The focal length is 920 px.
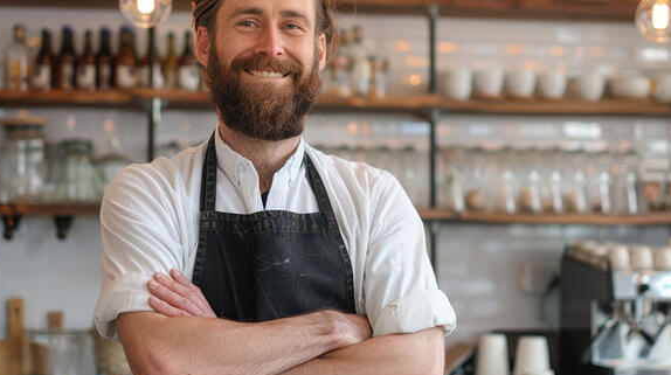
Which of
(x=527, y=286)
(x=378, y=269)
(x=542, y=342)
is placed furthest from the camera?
(x=527, y=286)

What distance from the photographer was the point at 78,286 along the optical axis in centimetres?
400

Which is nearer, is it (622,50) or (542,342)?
(542,342)

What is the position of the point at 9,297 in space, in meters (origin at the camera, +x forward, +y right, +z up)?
(3.99, -1.38, -0.47)

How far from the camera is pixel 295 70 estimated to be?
1763 millimetres

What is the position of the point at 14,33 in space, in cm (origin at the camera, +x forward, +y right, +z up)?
(390, -134, 64)

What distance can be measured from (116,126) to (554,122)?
6.41ft

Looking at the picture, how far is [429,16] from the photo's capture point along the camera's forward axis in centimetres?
392

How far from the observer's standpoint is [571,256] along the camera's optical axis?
153 inches

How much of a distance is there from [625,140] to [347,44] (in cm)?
137

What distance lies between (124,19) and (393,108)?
123 centimetres

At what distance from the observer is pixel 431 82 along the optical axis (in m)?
3.95

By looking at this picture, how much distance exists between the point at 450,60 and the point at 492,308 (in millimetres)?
1139

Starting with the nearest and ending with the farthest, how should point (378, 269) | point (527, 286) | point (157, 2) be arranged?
point (378, 269) < point (157, 2) < point (527, 286)

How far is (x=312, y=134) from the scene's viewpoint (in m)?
4.05

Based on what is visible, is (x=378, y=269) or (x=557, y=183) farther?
(x=557, y=183)

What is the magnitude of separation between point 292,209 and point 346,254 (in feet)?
0.46

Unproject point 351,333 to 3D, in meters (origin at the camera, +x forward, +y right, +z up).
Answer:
(1.71, 0.03, -0.27)

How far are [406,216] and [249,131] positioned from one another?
0.35 metres

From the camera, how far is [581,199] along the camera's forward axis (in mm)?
3895

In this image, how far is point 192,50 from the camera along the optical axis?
3.91 m

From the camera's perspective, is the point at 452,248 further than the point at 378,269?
Yes

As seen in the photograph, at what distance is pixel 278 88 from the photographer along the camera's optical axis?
175 centimetres
